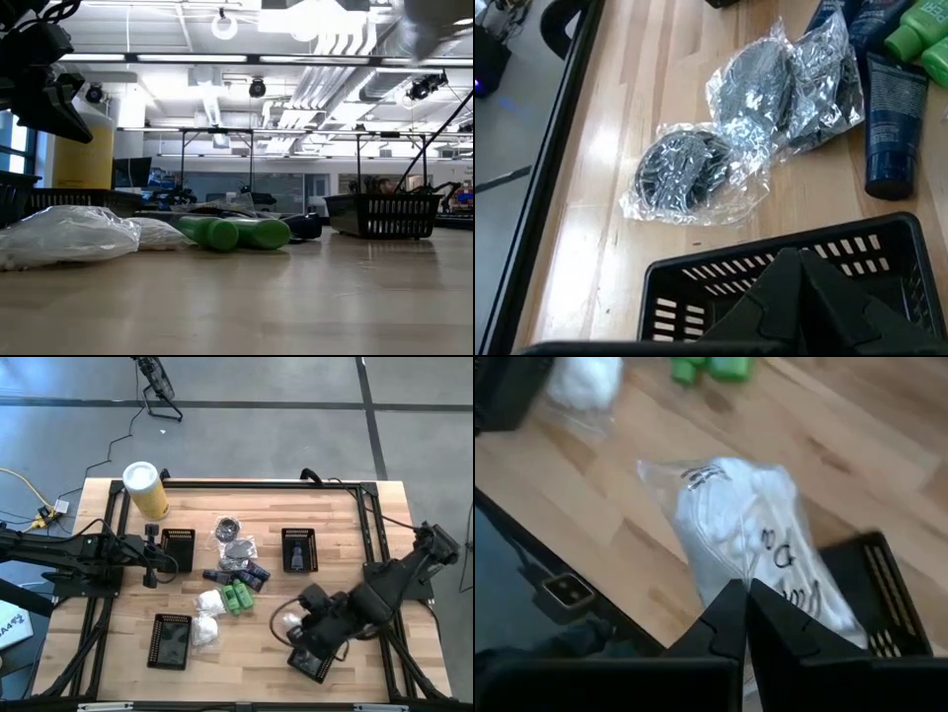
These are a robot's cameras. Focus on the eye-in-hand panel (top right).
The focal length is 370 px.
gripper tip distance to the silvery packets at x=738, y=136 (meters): 0.20
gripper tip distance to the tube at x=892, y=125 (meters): 0.14
